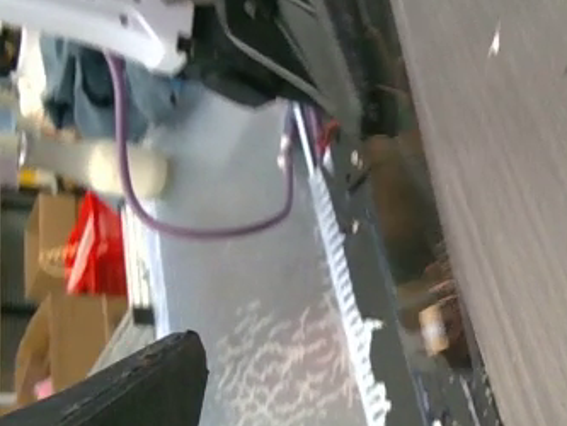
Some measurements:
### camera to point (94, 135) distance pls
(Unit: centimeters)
Estimated at 108.5 centimeters.

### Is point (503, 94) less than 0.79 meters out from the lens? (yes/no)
yes

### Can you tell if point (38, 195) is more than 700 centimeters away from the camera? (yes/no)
no

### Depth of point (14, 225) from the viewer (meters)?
Estimated at 4.377 meters.

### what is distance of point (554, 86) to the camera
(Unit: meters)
0.422 meters, roughly.

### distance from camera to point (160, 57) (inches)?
About 20.5 inches.

